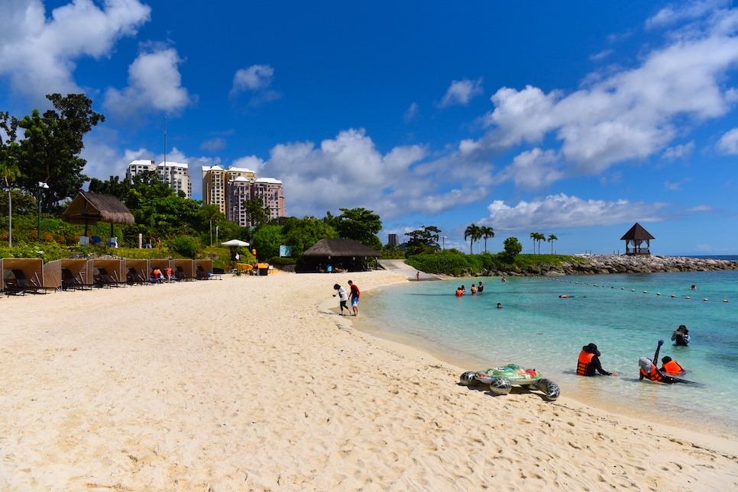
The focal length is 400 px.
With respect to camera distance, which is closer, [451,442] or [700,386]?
[451,442]

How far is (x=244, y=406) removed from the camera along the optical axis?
4.81 metres

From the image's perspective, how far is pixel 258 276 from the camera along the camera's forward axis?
28.2 meters

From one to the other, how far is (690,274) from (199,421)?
6897 cm

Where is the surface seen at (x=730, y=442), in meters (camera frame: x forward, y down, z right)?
(5.02, 2.44, 4.48)

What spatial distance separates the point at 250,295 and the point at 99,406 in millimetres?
12637

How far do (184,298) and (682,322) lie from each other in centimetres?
1929

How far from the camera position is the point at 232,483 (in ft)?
10.4

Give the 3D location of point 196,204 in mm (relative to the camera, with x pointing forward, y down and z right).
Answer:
(37094, -3852, -15794)

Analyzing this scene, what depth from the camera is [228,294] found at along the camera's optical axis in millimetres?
16906

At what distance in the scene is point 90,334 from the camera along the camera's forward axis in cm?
824

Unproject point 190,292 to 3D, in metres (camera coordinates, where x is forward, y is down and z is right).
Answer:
(17.08, 1.97, -7.53)

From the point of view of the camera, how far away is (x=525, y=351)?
10141mm

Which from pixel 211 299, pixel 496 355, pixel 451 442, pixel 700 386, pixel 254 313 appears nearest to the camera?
pixel 451 442

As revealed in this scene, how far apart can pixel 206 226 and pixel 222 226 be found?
208 inches

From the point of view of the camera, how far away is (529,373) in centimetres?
657

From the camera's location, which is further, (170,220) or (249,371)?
(170,220)

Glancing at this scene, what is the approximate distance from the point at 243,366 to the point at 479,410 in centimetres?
370

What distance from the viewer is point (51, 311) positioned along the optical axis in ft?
36.5

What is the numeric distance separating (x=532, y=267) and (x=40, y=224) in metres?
51.1

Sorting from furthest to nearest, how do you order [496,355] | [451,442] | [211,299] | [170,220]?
[170,220], [211,299], [496,355], [451,442]

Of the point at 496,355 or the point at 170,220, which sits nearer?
the point at 496,355

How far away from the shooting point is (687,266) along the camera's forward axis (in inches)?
2464
